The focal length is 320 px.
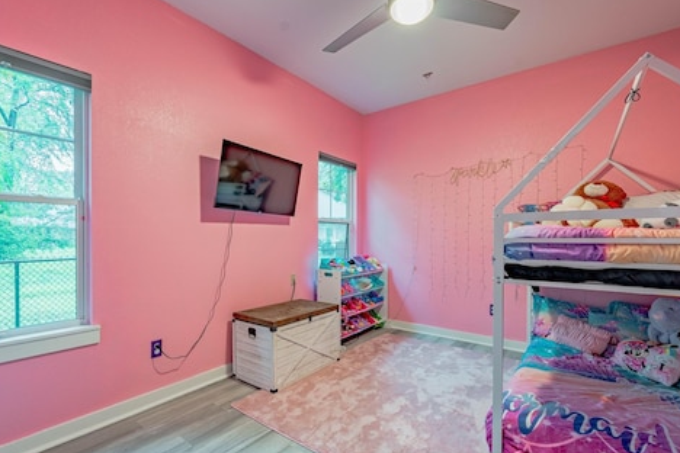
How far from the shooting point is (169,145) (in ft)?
7.19

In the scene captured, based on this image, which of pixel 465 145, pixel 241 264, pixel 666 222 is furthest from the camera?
pixel 465 145

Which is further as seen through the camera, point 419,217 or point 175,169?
point 419,217

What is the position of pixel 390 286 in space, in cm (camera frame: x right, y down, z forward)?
(60, 77, 395)

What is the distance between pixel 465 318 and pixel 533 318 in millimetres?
690

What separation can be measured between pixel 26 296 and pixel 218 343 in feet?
3.91

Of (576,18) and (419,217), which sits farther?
(419,217)

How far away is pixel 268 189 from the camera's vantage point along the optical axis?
8.88 feet

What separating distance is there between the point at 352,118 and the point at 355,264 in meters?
1.80

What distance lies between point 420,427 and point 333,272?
1620mm

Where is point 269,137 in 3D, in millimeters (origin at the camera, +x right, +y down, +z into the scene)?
(-641, -768, 2945)

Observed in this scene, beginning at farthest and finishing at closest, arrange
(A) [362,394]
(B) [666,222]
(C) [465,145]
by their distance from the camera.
1. (C) [465,145]
2. (A) [362,394]
3. (B) [666,222]

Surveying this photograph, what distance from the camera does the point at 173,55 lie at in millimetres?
2258

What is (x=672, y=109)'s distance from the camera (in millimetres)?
2698

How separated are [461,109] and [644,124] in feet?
4.75

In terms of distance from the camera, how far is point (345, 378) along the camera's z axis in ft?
8.00

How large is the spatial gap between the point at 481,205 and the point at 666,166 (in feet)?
4.29

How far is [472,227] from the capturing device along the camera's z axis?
3422 millimetres

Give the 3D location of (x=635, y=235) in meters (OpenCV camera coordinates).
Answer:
(1.12, 0.05, 1.29)

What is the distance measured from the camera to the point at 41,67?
169cm

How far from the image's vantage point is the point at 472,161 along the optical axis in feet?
11.4

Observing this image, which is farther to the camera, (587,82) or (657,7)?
(587,82)

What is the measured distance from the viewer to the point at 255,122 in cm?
280
